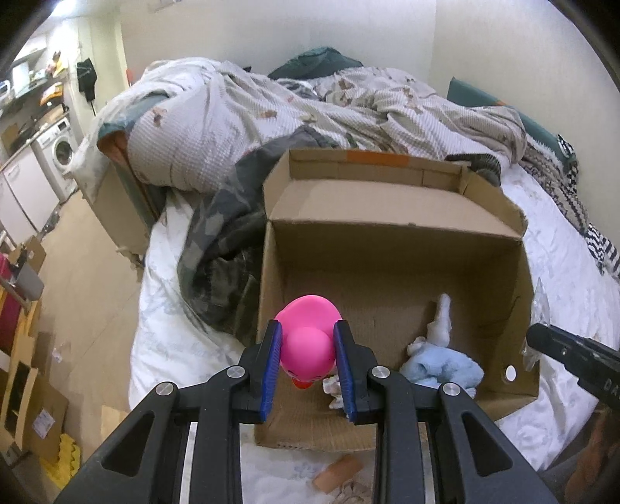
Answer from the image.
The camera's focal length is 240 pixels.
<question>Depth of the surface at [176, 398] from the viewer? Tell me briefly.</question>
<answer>From the viewpoint of this photo, the surface at [176, 398] is 6 cm away.</answer>
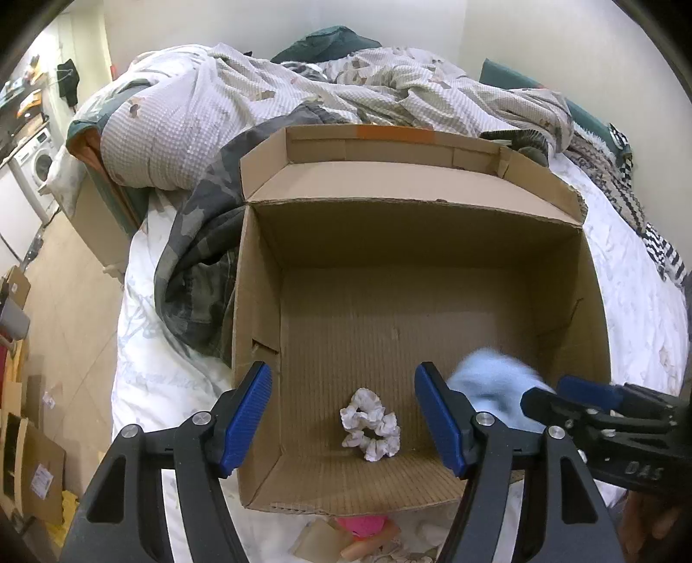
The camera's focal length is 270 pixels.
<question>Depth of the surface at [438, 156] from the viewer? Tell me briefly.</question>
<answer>From the viewpoint of this photo, the surface at [438, 156] is 29 cm away.</answer>
